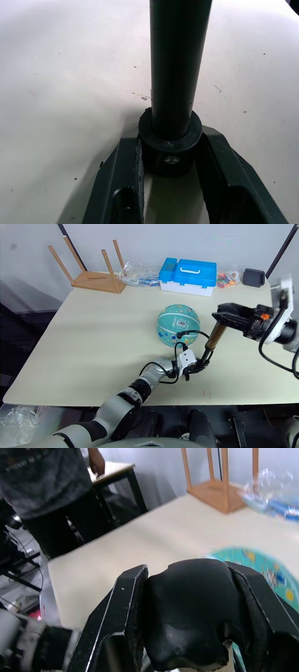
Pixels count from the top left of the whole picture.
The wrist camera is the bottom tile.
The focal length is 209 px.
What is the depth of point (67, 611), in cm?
51.0
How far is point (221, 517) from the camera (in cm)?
67.5
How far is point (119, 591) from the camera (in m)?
0.073
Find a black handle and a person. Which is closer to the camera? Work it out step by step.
Black handle: pixel (188, 611), depth ≈ 6.8 cm
Person: pixel (41, 478), depth ≈ 81.3 cm
Depths: 6.8 < 81.3
Closer to the camera: black handle
